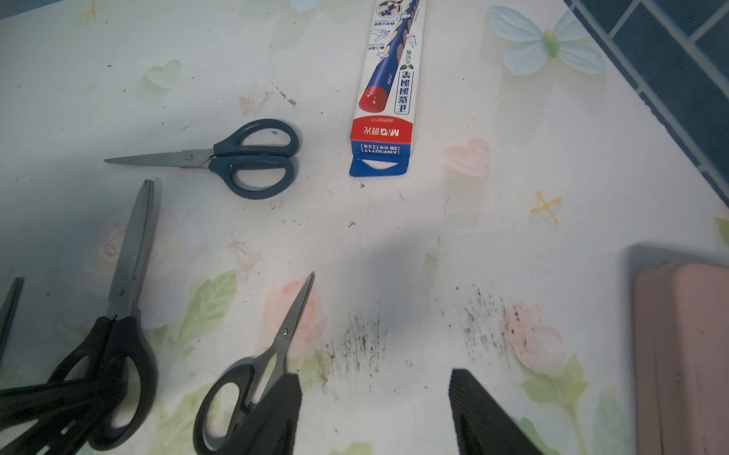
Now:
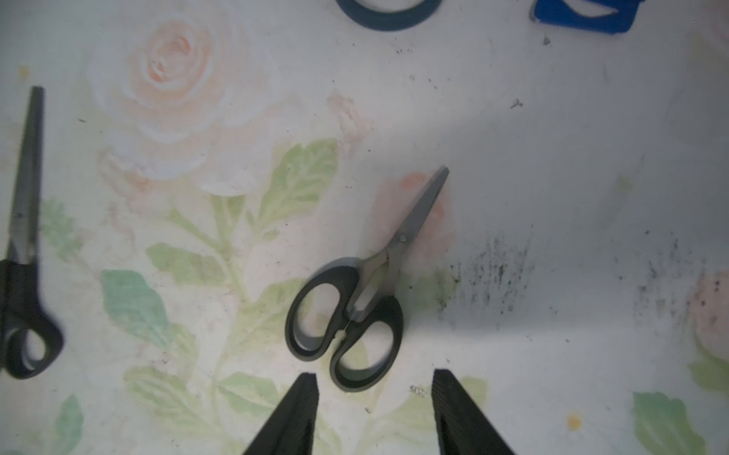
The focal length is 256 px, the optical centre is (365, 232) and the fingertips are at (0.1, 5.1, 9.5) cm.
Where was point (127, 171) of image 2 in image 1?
[77, 326]
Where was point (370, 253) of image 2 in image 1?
[263, 349]
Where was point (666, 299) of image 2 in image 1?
[486, 334]
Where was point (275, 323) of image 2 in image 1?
[189, 431]
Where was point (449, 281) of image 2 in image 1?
[326, 358]
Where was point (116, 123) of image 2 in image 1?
[74, 291]
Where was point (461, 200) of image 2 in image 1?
[326, 294]
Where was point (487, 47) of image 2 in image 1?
[327, 195]
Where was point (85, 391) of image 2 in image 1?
out of view
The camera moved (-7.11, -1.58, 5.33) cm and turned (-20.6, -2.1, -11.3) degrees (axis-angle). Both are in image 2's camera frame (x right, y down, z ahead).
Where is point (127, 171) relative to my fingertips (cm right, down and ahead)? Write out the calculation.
Same point in image 1: (77, 326)
Lens distortion: small, but non-square pixels can throw off triangulation
Depth by eye ~ 14.3 cm
Right of the camera ~ -13.3 cm
Down from the camera ~ -3.2 cm
Offset = (right, down, depth) - fingertips = (-13.3, -3.2, 14.3) - (0.1, 5.1, 9.5) = (-13.4, -8.3, 4.8) cm
Is that point where the fingertips would close? no
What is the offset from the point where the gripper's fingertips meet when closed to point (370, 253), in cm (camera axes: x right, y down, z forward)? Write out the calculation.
Same point in image 1: (263, 349)
Lens distortion: small
With the camera's turn undone = (263, 349) rotated by (20.6, 2.1, 11.3) degrees = (271, 231)
Disparity in x = 271 - 370 = -99 px
Pixels from centre = 271 - 365 = -94 px
Depth = (focal length * move right - pixels from centre * move ahead) / disparity = (256 * (-7.11) - (-94) * 5.33) / (-99) = (-1820.16 - (-501.02)) / (-99) = -1319.14 / (-99) = 13.3 cm
Right of the camera = (x - centre x) * depth / focal length = (370 - 365) * 13.3 / 256 = 0.3 cm
Down from the camera = (y - centre y) * depth / focal length = (253 - 232) * 13.3 / 256 = 1.1 cm
Offset = (right, down, depth) - fingertips = (0.3, 1.1, 13.3) - (0.1, 5.1, 9.5) = (0.2, -4.0, 3.8) cm
Is that point where the fingertips would close? no
